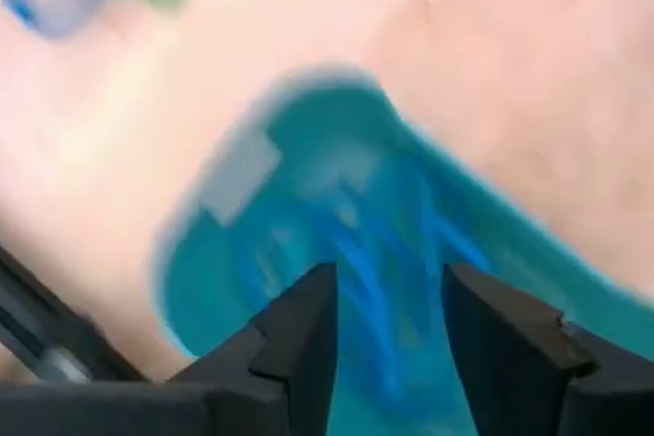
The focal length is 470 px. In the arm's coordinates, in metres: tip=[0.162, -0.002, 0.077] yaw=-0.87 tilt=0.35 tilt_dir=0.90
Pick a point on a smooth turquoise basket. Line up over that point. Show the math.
Smooth turquoise basket: pixel (330, 186)
Going straight down, the gripper lands at: (383, 250)
Gap right in the image ≈ -0.021 m
Gap up in the image ≈ 0.024 m
Image right, in the arm's axes = (cos(yaw), sin(yaw)) = (cos(-0.87), sin(-0.87)) = (0.645, -0.764)
Image up, in the arm's axes = (-sin(yaw), cos(yaw)) = (0.764, 0.645)
Move = gap right × image right + gap up × image up = -0.021 × (0.645, -0.764) + 0.024 × (0.764, 0.645) = (0.005, 0.032) m
Goal = tip + move = (0.162, -0.002) + (0.005, 0.032) = (0.167, 0.030) m
Distance to move = √(0.005² + 0.032²) = 0.032 m
Already lined up (within 0.02 m)? 0.032 ≥ 0.02, so no
